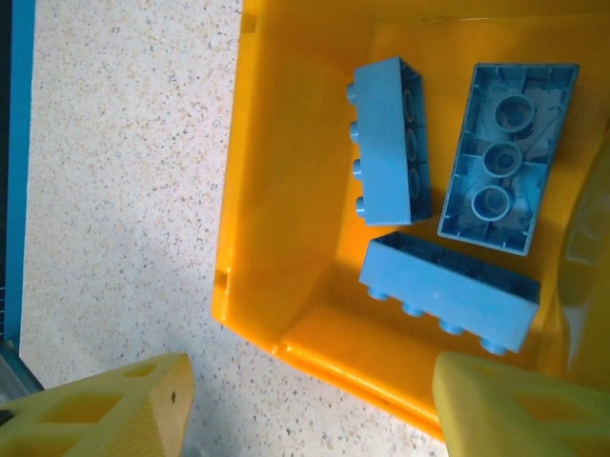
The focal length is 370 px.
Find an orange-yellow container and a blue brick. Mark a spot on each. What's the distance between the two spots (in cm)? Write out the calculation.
Orange-yellow container: at (293, 240), depth ≈ 16.6 cm
Blue brick: at (518, 102), depth ≈ 13.1 cm
Gap in the image plane ≈ 9.5 cm
Depth gap = 16.6 - 13.1 = 3.5 cm
Straight-line distance = √(gap in the image plane² + depth gap²) = √(9.5² + 3.5²) = 10.1 cm
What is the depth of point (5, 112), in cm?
43.1
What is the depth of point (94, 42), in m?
0.304
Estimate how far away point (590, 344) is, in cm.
8.1
